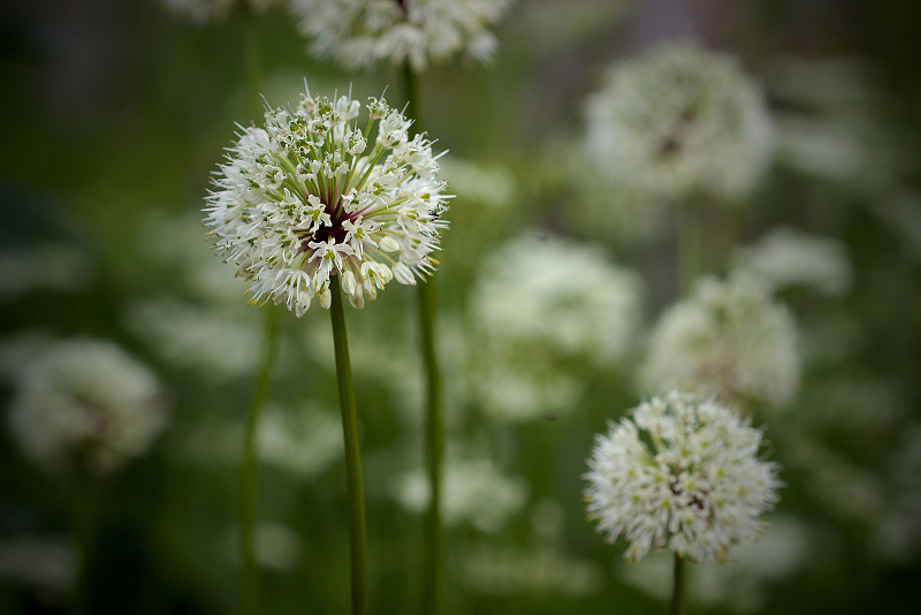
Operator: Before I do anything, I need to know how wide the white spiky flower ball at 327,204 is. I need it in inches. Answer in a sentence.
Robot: The width of the white spiky flower ball at 327,204 is 1.6 in.
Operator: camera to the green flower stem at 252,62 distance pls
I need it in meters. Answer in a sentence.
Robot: The green flower stem at 252,62 is at a depth of 0.206 m.
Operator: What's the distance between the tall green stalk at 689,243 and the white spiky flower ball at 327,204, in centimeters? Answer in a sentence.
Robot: Taking depth into account, the tall green stalk at 689,243 and the white spiky flower ball at 327,204 are 13.4 cm apart.
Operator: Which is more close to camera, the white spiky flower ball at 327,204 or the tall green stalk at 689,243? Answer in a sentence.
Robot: Of the white spiky flower ball at 327,204 and the tall green stalk at 689,243, the one in front from the camera's view is the white spiky flower ball.
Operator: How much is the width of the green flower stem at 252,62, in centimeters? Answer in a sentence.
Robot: In reality, the green flower stem at 252,62 is 0.4 cm wide.
